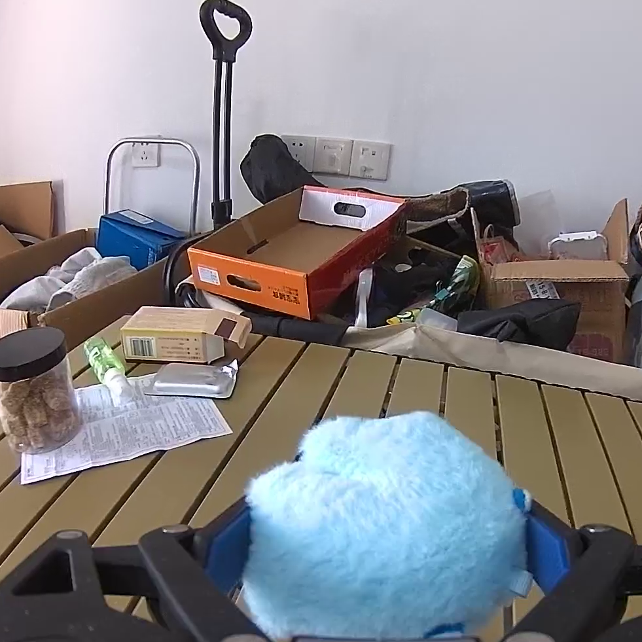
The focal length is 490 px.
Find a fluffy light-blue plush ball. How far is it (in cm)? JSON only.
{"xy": [393, 527], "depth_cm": 11.2}
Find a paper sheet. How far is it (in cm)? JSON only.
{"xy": [150, 423], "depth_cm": 43.1}
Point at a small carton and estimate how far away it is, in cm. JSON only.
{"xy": [190, 335], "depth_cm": 52.3}
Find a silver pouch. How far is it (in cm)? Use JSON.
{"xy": [179, 379], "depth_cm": 49.5}
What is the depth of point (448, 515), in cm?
11.5
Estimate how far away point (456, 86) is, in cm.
92.2
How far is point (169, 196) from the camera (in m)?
1.11
